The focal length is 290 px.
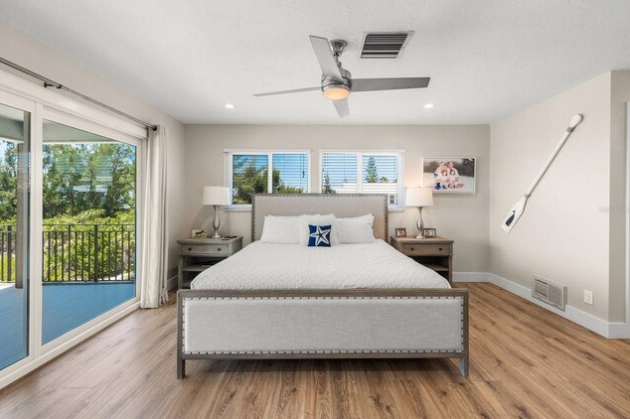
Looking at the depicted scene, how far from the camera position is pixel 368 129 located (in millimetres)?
4497

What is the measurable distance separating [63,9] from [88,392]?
2478 millimetres

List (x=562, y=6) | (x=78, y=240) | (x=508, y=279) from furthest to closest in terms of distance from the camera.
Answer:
(x=508, y=279)
(x=78, y=240)
(x=562, y=6)

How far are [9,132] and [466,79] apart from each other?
3829 millimetres

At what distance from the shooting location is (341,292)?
2.03 m

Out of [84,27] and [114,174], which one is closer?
[84,27]

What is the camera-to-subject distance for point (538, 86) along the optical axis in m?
3.01

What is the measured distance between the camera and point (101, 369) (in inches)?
84.3

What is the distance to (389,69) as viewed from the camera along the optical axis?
2594 millimetres

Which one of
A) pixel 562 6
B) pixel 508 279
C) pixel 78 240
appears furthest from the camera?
pixel 508 279

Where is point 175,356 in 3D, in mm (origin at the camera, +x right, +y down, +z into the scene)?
(-1142, 1207, 2341)

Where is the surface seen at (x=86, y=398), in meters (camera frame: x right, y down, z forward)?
(-1.45, 1.20, 1.82)

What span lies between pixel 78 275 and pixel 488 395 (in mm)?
3740

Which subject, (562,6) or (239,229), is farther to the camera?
(239,229)

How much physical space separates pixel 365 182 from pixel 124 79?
10.9ft

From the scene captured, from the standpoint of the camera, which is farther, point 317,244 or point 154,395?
point 317,244

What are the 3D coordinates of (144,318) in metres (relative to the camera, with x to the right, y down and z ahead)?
(-1.86, 1.19, 3.13)

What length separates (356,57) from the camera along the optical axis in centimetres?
237

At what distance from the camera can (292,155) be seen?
4.55 meters

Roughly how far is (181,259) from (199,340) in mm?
2141

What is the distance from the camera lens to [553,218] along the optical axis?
3301 millimetres

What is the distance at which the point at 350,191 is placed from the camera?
4565mm

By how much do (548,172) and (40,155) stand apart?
16.6 ft
